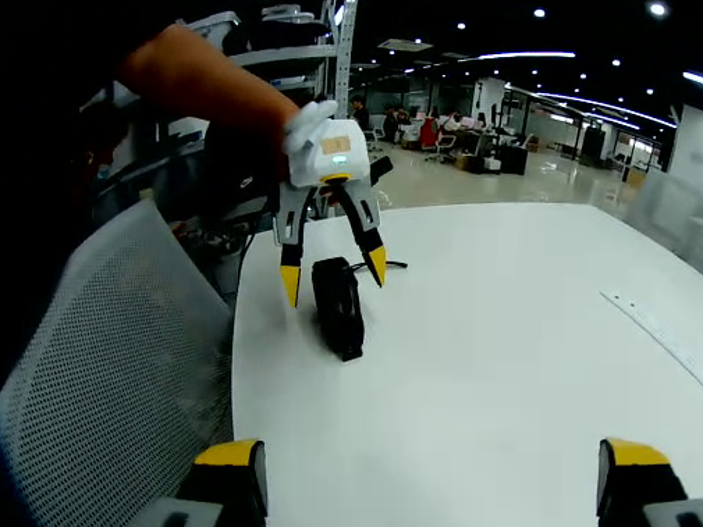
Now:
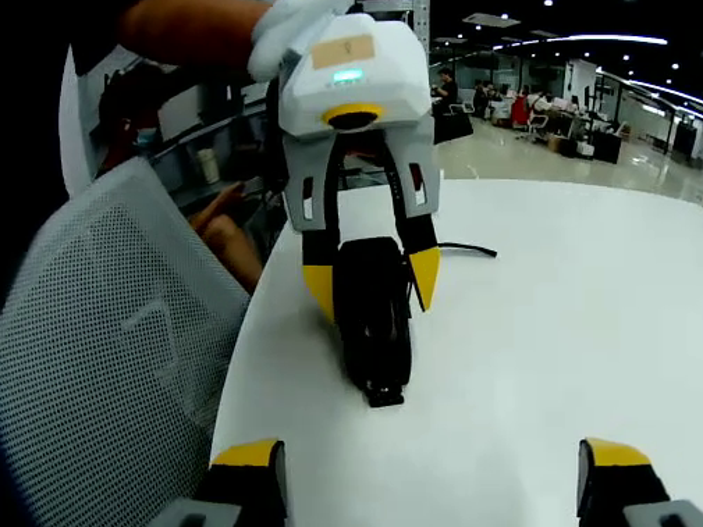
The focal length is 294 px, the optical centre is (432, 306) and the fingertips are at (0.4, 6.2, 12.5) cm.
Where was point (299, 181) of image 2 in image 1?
[286, 213]
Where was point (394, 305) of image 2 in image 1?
[352, 289]
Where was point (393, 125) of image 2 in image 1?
[352, 180]
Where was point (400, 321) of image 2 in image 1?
[356, 303]
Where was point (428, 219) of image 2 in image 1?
[375, 230]
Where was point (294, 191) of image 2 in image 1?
[281, 220]
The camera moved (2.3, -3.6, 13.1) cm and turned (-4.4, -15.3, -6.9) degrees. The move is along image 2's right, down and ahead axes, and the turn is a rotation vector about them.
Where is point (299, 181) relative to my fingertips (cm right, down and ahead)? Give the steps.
Match in image 1: (286, 213)
Lens distortion: significant, but it mostly cancels in the depth
Corrected for the turn = (286, 213) rotated by (4.4, 15.3, 6.9) degrees = (384, 185)
Shift in x = 384 - 299 = 85 px
Pixels from centre = 384 - 432 = -48 px
Depth = (focal length × move right - pixels from centre × move ahead) / shift = (294 × 2.3 - (-48) × 13.1) / 85 = (676.2 - (-628.8)) / 85 = 1305 / 85 = 15.4 cm
Right of the camera ≈ -8.1 cm
Down from the camera ≈ -7.6 cm
Offset = (right, down, depth) - fingertips = (-8.1, -7.6, 15.4) - (0.4, 6.2, 12.5) = (-8.5, -13.8, 2.9) cm
Between the fingers? no
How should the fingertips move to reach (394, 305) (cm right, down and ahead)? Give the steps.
Match in image 1: (352, 289)
Lens distortion: too large to triangulate
Depth by eye ≈ 17.2 cm
Right of the camera = (x - centre x) × depth / focal length = (394 - 432) × 17.2 / 294 = -2.2 cm
Down from the camera = (y - centre y) × depth / focal length = (305 - 306) × 17.2 / 294 = -0.1 cm
Offset = (right, down, depth) - fingertips = (-2.2, -0.1, 17.2) - (0.4, 6.2, 12.5) = (-2.6, -6.3, 4.7) cm
Between the fingers? no
